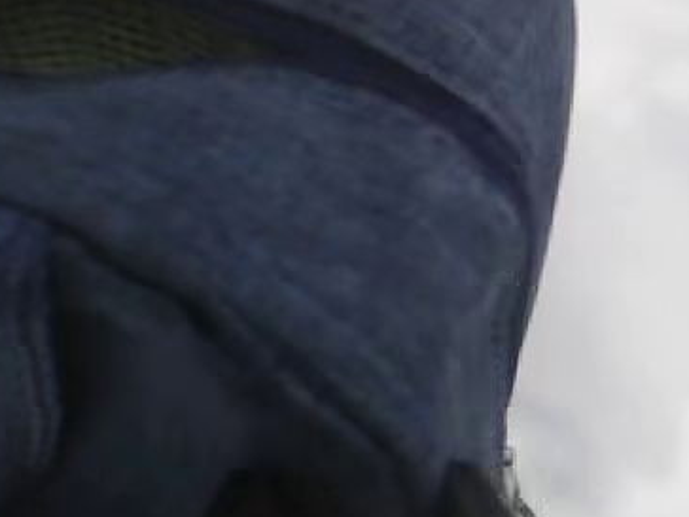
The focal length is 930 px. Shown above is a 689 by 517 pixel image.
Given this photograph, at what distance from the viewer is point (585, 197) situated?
0.279 m

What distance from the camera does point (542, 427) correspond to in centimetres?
24.4

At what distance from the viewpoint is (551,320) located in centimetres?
25.9

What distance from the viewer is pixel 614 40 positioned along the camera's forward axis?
0.307 meters

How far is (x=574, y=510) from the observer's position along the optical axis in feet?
0.764

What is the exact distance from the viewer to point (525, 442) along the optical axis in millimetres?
242

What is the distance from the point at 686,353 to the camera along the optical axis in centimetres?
25.6

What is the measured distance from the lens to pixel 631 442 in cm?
24.2

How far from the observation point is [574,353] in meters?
0.255
